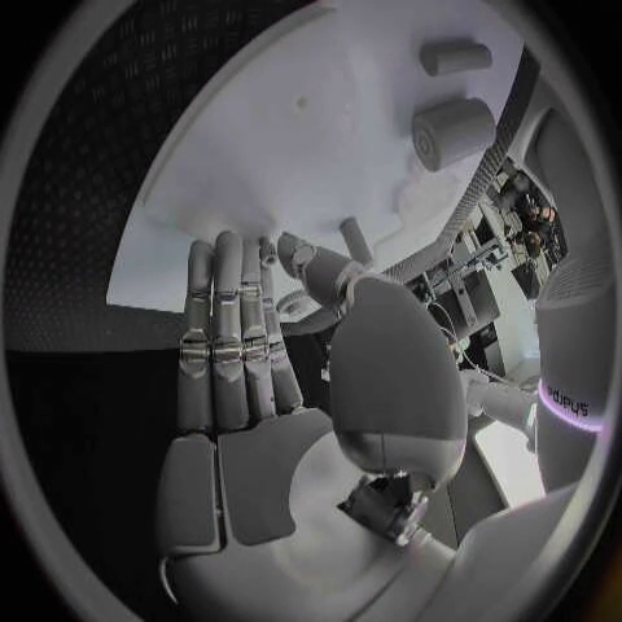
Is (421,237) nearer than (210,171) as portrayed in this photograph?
No

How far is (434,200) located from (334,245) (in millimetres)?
134

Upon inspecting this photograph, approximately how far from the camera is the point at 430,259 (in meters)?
0.500

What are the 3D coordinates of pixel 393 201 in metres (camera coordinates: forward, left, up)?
(0.155, -0.090, 0.091)

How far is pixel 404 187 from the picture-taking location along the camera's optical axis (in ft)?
0.461

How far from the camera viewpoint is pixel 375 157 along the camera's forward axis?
9.9cm

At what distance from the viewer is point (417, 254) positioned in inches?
15.01

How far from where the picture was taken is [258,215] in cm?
10.4

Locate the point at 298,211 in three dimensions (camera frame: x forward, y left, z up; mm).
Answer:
(117, 6, 57)

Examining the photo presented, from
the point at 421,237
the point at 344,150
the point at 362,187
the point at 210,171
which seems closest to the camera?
the point at 210,171

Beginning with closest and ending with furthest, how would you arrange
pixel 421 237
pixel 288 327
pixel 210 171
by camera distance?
1. pixel 210 171
2. pixel 421 237
3. pixel 288 327

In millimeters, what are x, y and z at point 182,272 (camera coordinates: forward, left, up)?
(122, 105, 25)

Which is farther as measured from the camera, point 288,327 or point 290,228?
point 288,327

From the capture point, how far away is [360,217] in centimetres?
16.0

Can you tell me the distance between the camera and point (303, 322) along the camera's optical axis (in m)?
0.505

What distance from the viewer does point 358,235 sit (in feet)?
0.442

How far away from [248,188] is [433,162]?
0.119 m

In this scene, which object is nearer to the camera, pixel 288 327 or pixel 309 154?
pixel 309 154

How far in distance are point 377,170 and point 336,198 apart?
1.51 inches

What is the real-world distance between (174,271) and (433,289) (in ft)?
4.916

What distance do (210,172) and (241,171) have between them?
0.052 ft

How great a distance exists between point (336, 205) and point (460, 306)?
1.373m

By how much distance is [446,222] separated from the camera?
25.4 cm
